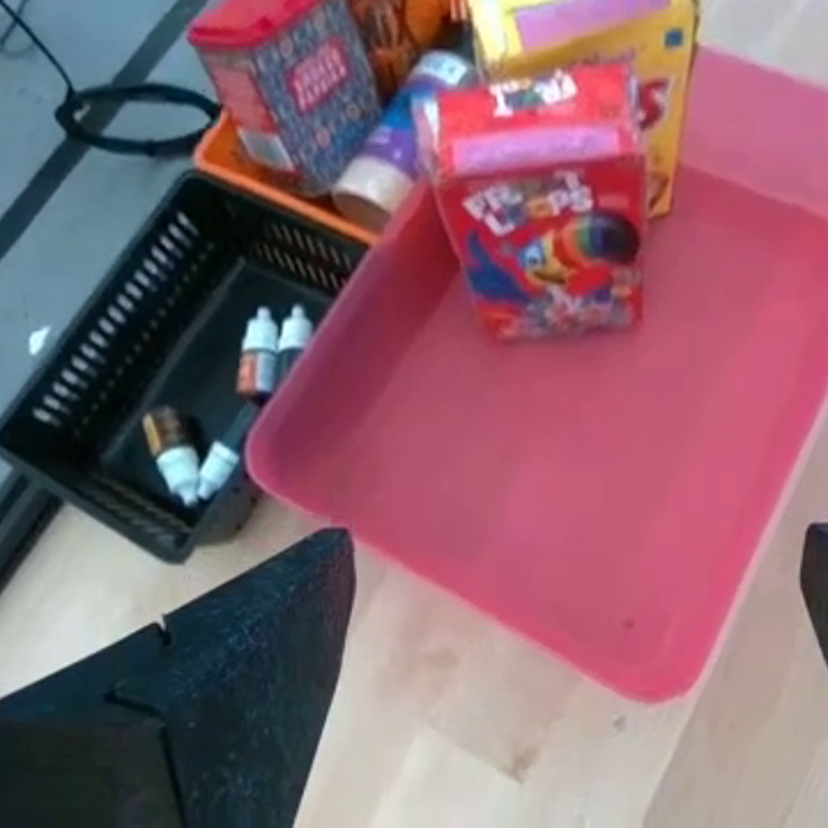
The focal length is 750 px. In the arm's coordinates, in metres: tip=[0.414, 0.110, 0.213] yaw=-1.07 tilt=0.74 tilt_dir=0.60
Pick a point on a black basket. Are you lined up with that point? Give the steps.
Black basket: pixel (127, 394)
Where the gripper would land if lowered straight down: (574, 660)
Error right in the picture ≈ -0.212 m
Error up in the picture ≈ 0.123 m
Picture right, in the arm's axes = (cos(yaw), sin(yaw)) = (cos(-1.07), sin(-1.07)) = (0.480, -0.877)
Picture up, in the arm's axes = (-sin(yaw), cos(yaw)) = (0.877, 0.480)
Move = error right × picture right + error up × picture up = -0.212 × (0.480, -0.877) + 0.123 × (0.877, 0.480) = (0.006, 0.245) m
Target = tip + move = (0.414, 0.110) + (0.006, 0.245) = (0.420, 0.355) m
Length of the move = √(0.006² + 0.245²) = 0.245 m
Lined up (within 0.02 m)? 0.245 ≥ 0.02, so no
